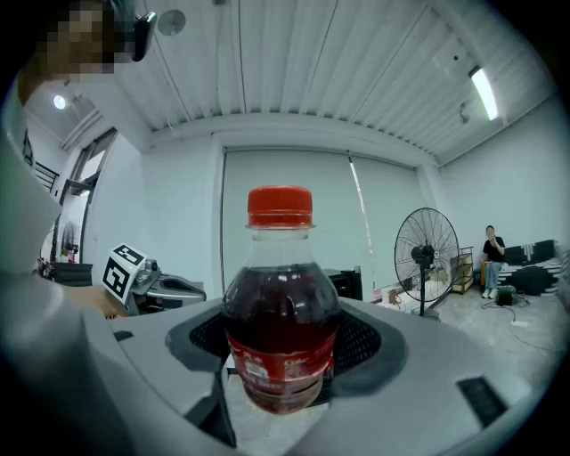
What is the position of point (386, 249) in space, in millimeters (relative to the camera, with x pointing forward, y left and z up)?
(1521, -1340, -281)

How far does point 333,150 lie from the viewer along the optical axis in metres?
1.646

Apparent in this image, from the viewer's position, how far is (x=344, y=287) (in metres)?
0.731

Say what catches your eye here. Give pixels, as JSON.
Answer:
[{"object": "bottle", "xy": [280, 312]}]

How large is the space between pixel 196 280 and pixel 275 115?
77.31 inches

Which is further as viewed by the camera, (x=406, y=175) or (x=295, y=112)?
(x=406, y=175)

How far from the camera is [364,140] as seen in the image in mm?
1531

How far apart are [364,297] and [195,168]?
2402mm

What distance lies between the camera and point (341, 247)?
4.680 ft

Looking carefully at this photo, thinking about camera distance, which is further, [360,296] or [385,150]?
[385,150]

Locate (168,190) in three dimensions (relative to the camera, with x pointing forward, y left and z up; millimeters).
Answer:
(1125, 1227, 405)

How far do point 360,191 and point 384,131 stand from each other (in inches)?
45.92

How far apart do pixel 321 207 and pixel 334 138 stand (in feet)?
3.214

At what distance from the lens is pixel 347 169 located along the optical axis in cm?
164.4

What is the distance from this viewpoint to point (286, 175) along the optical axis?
148.4 centimetres

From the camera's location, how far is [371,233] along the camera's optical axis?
1.522m

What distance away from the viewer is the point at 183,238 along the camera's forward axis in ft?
3.531
